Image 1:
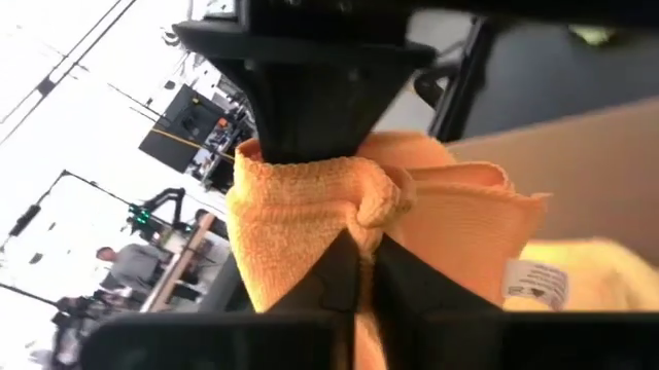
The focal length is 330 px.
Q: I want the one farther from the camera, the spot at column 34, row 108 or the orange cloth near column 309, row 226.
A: the spot at column 34, row 108
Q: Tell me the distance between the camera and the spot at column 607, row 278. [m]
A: 0.16 m
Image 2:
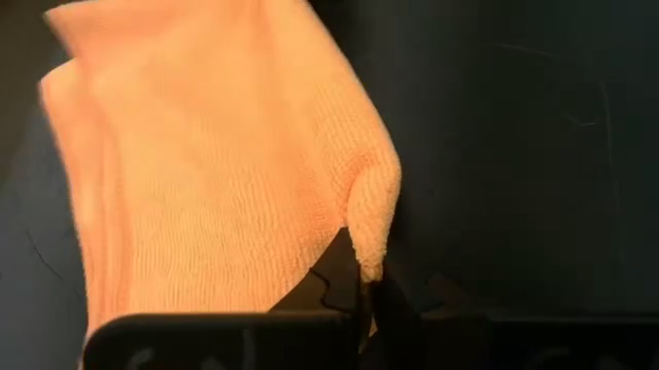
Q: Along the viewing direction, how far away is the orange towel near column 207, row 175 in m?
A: 0.15 m
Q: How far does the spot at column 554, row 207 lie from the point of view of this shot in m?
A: 0.12 m
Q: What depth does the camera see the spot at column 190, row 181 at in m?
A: 0.15 m
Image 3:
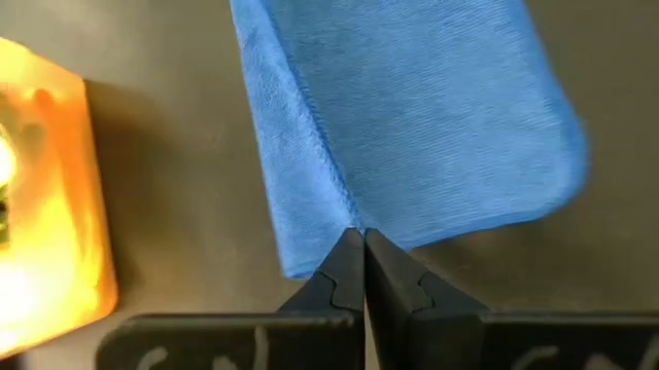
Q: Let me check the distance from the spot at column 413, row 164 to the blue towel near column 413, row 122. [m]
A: 0.02 m
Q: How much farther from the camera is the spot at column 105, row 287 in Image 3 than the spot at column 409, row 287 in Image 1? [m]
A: 0.20 m
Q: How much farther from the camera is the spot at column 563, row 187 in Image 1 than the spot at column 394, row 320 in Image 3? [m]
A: 0.11 m
